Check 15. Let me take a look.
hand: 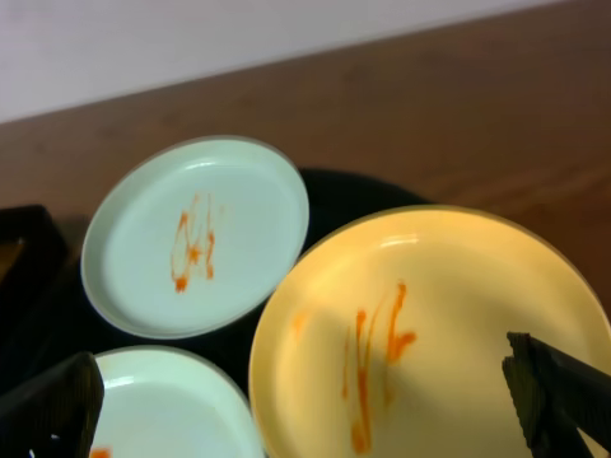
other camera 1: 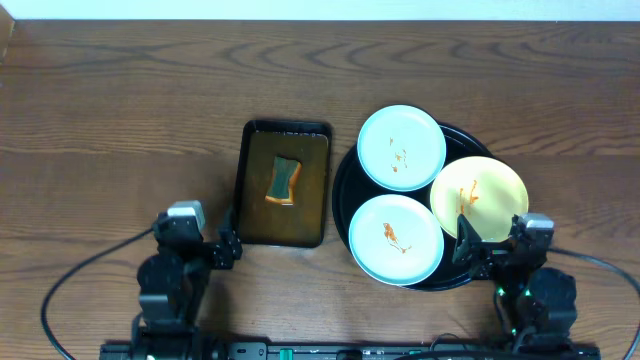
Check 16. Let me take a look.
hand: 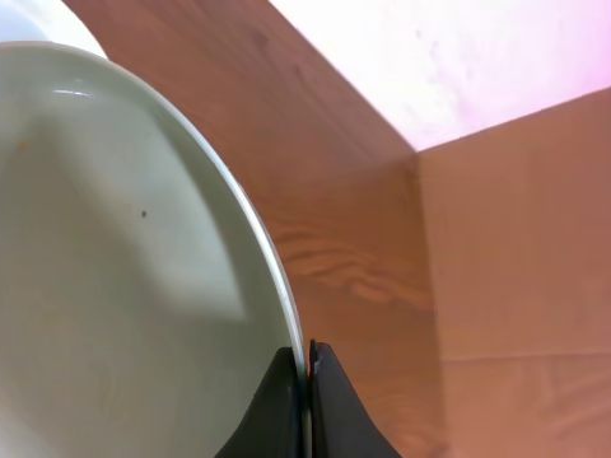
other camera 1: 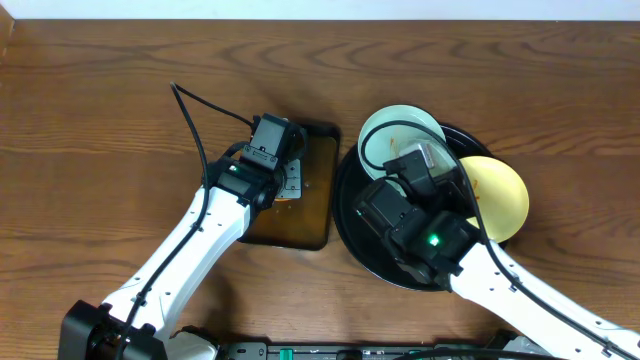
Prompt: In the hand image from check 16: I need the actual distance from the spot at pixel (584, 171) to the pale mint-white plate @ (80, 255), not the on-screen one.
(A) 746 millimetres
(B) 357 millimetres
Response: A

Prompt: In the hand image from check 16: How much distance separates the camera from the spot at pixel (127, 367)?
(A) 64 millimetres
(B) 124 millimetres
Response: B

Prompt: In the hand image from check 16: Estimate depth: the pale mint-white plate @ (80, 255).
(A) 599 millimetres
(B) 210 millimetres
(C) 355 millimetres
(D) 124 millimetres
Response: D

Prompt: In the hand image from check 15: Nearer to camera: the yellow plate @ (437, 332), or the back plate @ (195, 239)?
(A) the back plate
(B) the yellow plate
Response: B

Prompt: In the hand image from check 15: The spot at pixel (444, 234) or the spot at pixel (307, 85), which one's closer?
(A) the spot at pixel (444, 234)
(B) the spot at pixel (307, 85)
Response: A

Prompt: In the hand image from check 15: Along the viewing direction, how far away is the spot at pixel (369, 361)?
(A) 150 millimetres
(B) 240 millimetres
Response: B

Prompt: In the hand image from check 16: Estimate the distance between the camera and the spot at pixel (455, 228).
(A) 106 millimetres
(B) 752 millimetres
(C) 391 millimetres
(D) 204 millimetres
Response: B

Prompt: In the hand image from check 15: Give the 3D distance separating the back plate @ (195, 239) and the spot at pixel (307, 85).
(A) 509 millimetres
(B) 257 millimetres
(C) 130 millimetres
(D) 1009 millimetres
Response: B

